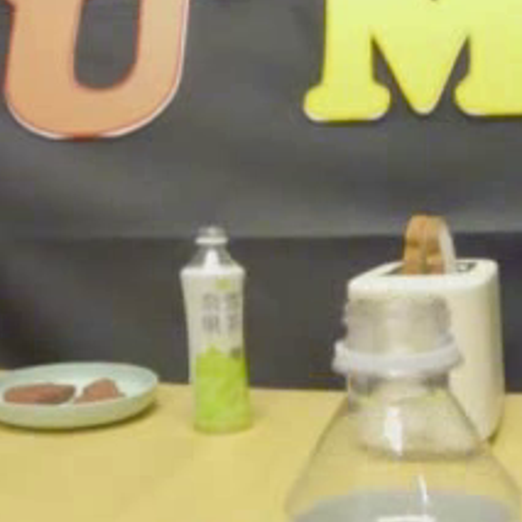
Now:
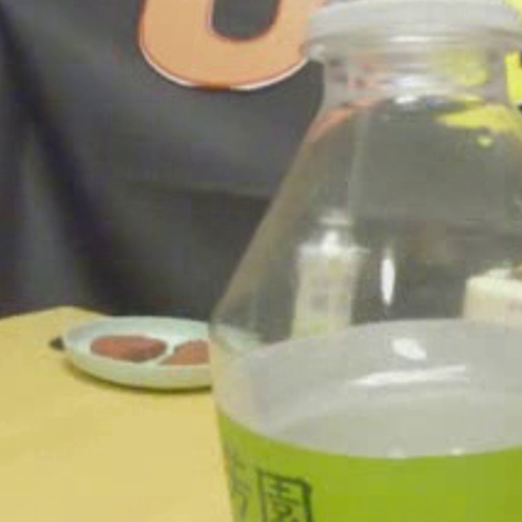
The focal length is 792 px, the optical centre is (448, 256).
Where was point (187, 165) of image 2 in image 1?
[67, 216]
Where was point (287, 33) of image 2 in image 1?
[148, 78]
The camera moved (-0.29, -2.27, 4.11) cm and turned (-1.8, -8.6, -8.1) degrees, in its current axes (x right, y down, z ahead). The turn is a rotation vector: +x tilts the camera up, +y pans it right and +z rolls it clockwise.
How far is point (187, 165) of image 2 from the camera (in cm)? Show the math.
In image 1: (67, 216)
Lens distortion: too large to triangulate
Depth by eye ≈ 100.4 cm
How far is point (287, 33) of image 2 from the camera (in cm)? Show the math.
In image 1: (148, 78)
Lens distortion: too large to triangulate
Depth by eye ≈ 97.7 cm
